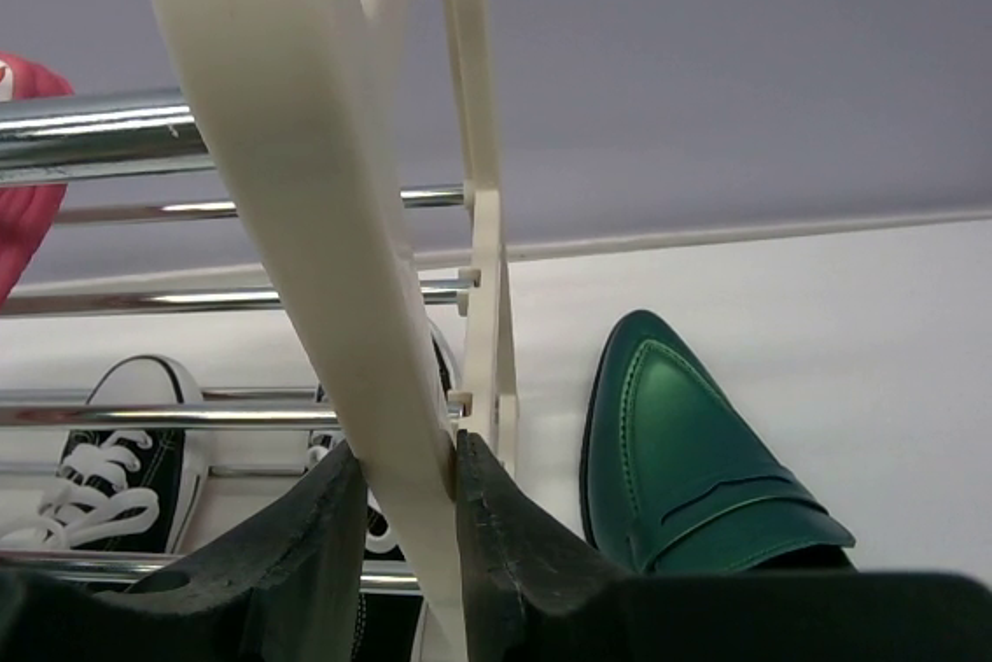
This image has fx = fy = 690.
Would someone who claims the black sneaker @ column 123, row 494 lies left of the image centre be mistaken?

no

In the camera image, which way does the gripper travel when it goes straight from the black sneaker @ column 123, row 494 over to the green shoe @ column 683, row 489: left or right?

right

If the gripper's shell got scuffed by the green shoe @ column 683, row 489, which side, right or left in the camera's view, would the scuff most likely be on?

right

